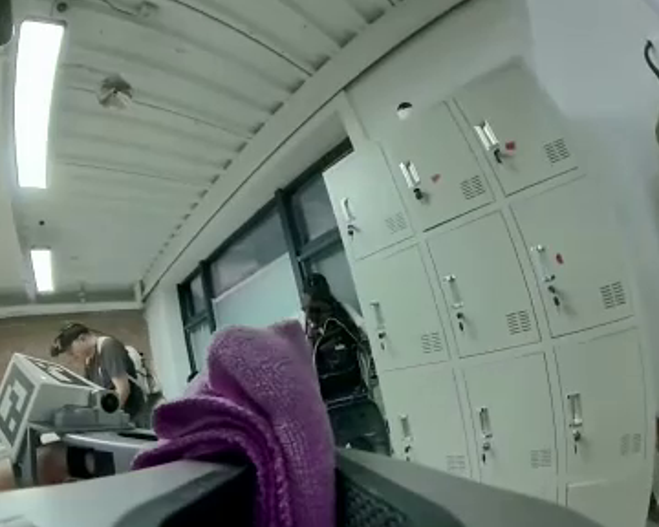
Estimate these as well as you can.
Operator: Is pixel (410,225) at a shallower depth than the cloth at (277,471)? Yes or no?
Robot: no
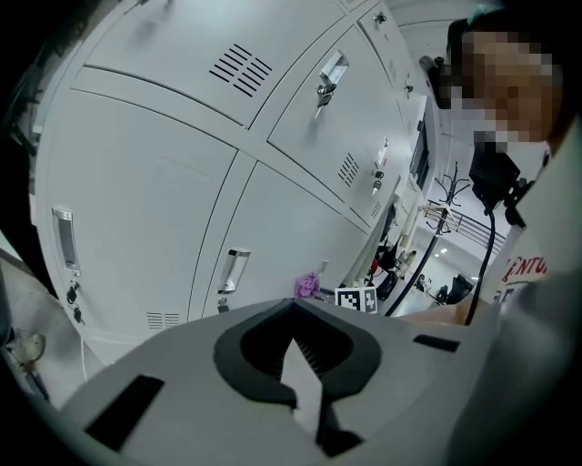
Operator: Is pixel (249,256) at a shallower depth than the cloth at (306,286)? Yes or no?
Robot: yes
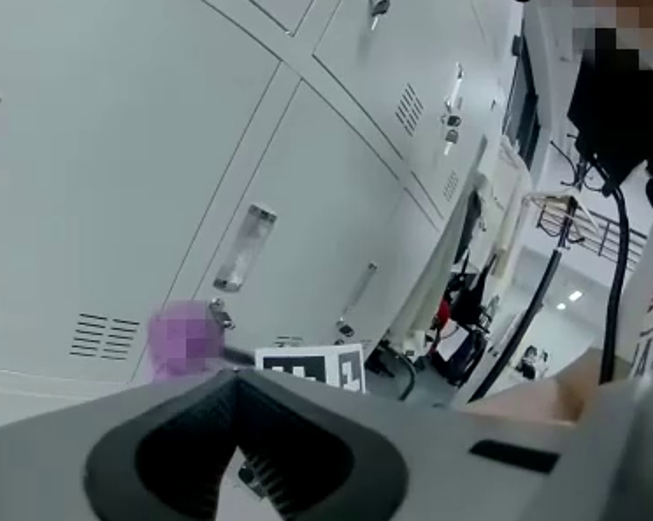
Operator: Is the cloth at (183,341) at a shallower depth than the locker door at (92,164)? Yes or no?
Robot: no
